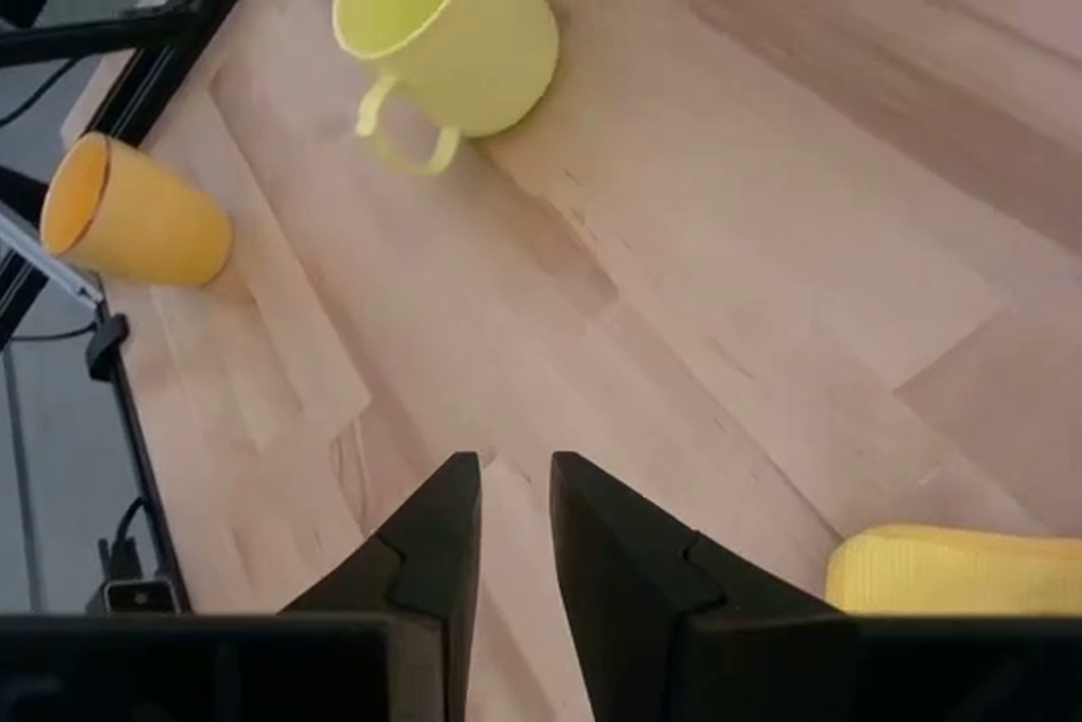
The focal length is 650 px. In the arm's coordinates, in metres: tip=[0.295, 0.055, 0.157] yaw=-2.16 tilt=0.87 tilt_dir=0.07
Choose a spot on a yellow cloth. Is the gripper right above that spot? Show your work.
Yellow cloth: at (904, 570)
Spot straight below the gripper: (758, 521)
Error right in the picture: about 0.044 m
Error up in the picture: about -0.017 m
Picture right, in the arm's axes = (cos(yaw), sin(yaw)) = (cos(-2.16), sin(-2.16)) = (-0.556, -0.831)
Picture up, in the arm's axes = (-sin(yaw), cos(yaw)) = (0.831, -0.556)
Move = error right * picture right + error up * picture up = 0.044 * (-0.556, -0.831) + (-0.017) * (0.831, -0.556) = (-0.039, -0.027) m
Target = tip + move = (0.295, 0.055) + (-0.039, -0.027) = (0.256, 0.028) m
Distance to move = sqrt((-0.039)^2 + (-0.027)^2) = 0.047 m
Lined up (within 0.02 m)? 0.047 >= 0.02, so no
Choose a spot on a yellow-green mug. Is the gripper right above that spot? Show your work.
Yellow-green mug: at (459, 53)
Spot straight below the gripper: (758, 521)
Error right in the picture: about -0.087 m
Error up in the picture: about 0.207 m
Picture right, in the arm's axes = (cos(yaw), sin(yaw)) = (cos(-2.16), sin(-2.16)) = (-0.556, -0.831)
Picture up, in the arm's axes = (-sin(yaw), cos(yaw)) = (0.831, -0.556)
Move = error right * picture right + error up * picture up = -0.087 * (-0.556, -0.831) + 0.207 * (0.831, -0.556) = (0.220, -0.043) m
Target = tip + move = (0.295, 0.055) + (0.220, -0.043) = (0.515, 0.012) m
Distance to move = sqrt(0.220^2 + (-0.043)^2) = 0.224 m
Lined up (within 0.02 m)? 0.224 >= 0.02, so no
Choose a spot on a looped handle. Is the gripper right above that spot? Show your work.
Looped handle: at (371, 107)
Spot straight below the gripper: (758, 521)
Error right in the picture: about -0.129 m
Error up in the picture: about 0.190 m
Picture right, in the arm's axes = (cos(yaw), sin(yaw)) = (cos(-2.16), sin(-2.16)) = (-0.556, -0.831)
Picture up, in the arm's axes = (-sin(yaw), cos(yaw)) = (0.831, -0.556)
Move = error right * picture right + error up * picture up = -0.129 * (-0.556, -0.831) + 0.190 * (0.831, -0.556) = (0.230, 0.002) m
Target = tip + move = (0.295, 0.055) + (0.230, 0.002) = (0.525, 0.057) m
Distance to move = sqrt(0.230^2 + 0.002^2) = 0.230 m
Lined up (within 0.02 m)? 0.230 >= 0.02, so no
